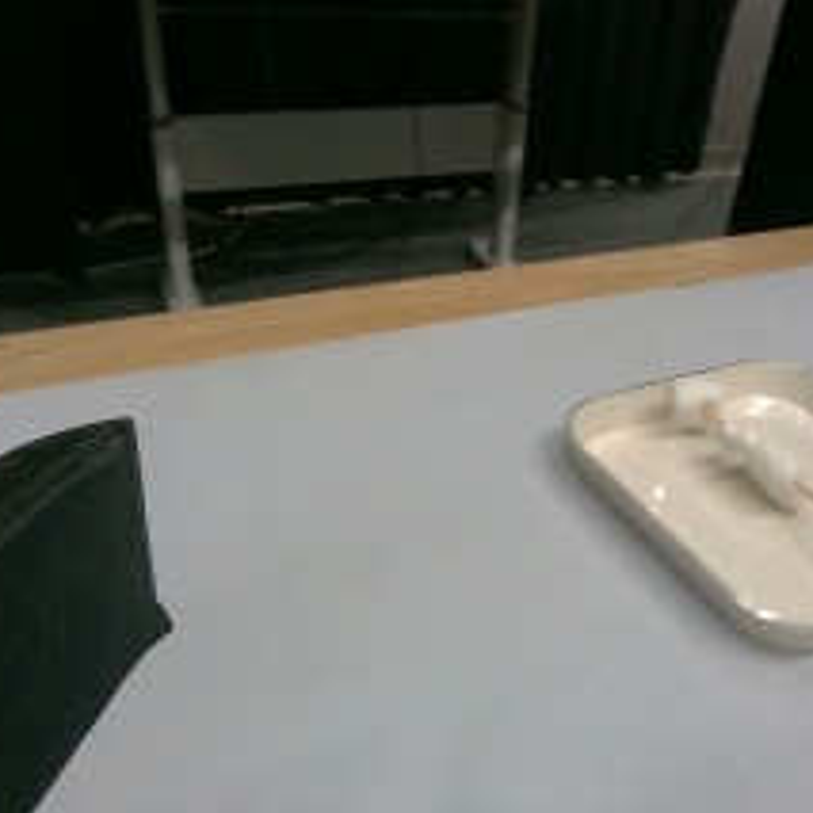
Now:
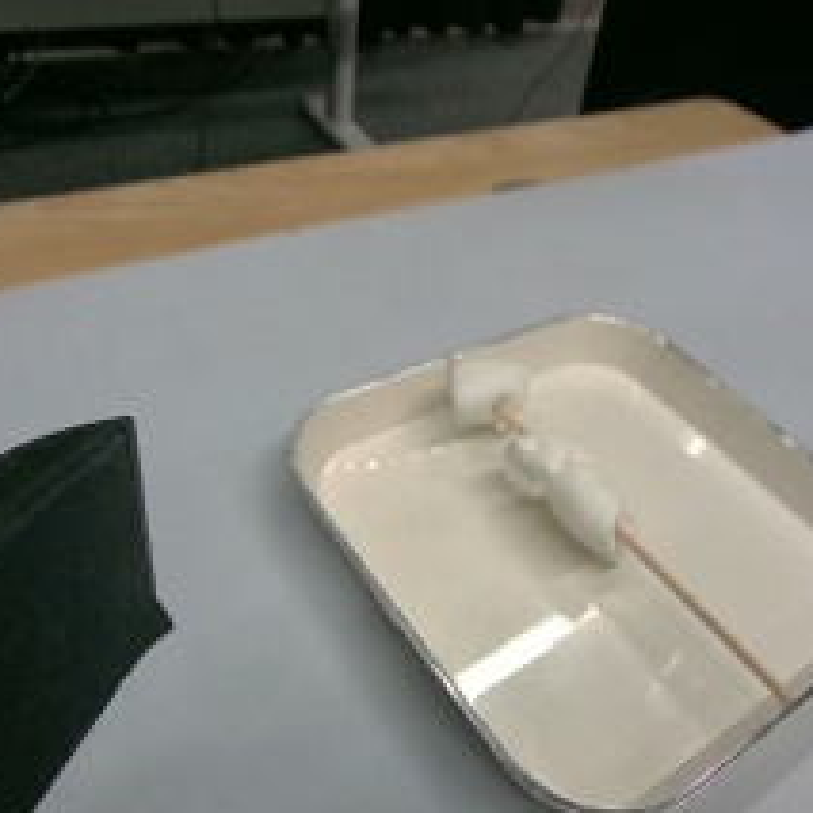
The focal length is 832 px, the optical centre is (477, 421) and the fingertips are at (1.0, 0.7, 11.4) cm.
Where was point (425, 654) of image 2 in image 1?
[676, 537]
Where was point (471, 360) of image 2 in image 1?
[684, 380]
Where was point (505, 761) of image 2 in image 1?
[727, 605]
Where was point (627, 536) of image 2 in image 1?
[806, 488]
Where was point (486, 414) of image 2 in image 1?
[696, 416]
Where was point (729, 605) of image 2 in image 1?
out of view
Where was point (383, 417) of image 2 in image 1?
[624, 418]
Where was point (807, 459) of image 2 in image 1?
out of view
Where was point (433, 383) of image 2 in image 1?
[656, 398]
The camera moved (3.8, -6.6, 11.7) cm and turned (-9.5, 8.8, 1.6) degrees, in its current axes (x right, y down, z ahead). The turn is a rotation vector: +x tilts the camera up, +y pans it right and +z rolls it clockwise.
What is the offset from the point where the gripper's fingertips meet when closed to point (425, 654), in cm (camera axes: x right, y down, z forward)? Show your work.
Match in image 1: (676, 537)
Lens distortion: small
Corrected for the turn = (676, 537) rotated by (9.5, -8.8, -1.6) degrees = (544, 393)
Shift in y = 393 - 654 = -261 px
Pixels from centre = 393 - 421 = -28 px
Depth = (focal length * move down - pixels from centre * move ahead) / shift = (832 * (-6.6) - (-28) * 11.7) / (-261) = (-5491.2 - (-327.6)) / (-261) = -5163.6 / (-261) = 19.8 cm
Right of the camera = (x - centre x) * depth / focal length = (425 - 477) * 19.8 / 832 = -1.2 cm
Down from the camera = (y - centre y) * depth / focal length = (654 - 421) * 19.8 / 832 = 5.5 cm
From the fingertips = (right, down, depth) - fingertips = (-1.2, 5.5, 19.8) - (1.0, 0.7, 11.4) = (-2.2, 4.8, 8.4) cm
If I closed now, would that point be between the fingertips? no
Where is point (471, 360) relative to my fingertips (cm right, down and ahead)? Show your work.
Match in image 1: (684, 380)
Lens distortion: small
Corrected for the turn = (684, 380) rotated by (9.5, -8.8, -1.6) degrees = (552, 238)
Shift in y = 238 - 360 = -122 px
Pixels from centre = 238 - 421 = -183 px
Depth = (focal length * move down - pixels from centre * move ahead) / shift = (832 * (-6.6) - (-183) * 11.7) / (-122) = (-5491.2 - (-2141.1)) / (-122) = -3350.1 / (-122) = 27.5 cm
Right of the camera = (x - centre x) * depth / focal length = (471 - 477) * 27.5 / 832 = -0.2 cm
Down from the camera = (y - centre y) * depth / focal length = (360 - 421) * 27.5 / 832 = -2.0 cm
From the fingertips = (right, down, depth) - fingertips = (-0.2, -2.0, 27.5) - (1.0, 0.7, 11.4) = (-1.2, -2.7, 16.1) cm
If I closed now, would that point be between the fingertips? no
